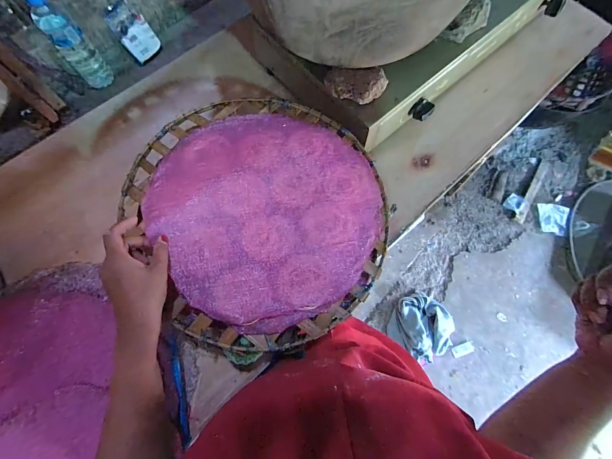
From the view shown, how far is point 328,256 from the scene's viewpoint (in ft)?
1.490

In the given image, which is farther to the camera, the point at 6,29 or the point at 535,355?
the point at 535,355

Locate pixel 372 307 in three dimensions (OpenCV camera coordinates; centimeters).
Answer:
(31.9, 37.8, 144.8)

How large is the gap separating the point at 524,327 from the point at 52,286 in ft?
5.721

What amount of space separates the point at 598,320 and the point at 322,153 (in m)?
0.406

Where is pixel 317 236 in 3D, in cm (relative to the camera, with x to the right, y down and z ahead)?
(1.8, 1.0, 46.2)

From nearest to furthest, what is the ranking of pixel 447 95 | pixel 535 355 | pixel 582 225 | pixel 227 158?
pixel 227 158 < pixel 447 95 < pixel 535 355 < pixel 582 225

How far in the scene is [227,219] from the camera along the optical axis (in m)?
0.453

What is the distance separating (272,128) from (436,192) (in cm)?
34.4

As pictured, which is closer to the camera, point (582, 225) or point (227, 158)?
point (227, 158)

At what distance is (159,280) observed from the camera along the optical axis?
378 millimetres

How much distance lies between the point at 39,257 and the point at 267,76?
0.576 m

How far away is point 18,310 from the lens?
1.553ft

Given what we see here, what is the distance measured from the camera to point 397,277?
1.506m

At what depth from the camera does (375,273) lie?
0.465 m

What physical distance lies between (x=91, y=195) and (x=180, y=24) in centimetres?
57.4

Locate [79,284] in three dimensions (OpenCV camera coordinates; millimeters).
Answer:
(-390, 96, 517)

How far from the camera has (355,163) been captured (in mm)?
511

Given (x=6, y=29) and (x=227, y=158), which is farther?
(x=6, y=29)

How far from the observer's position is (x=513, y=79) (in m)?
0.678

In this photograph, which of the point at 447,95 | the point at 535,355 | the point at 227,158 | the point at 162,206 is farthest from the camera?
the point at 535,355

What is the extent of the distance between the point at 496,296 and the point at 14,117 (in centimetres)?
187.2

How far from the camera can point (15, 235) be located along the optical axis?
550mm
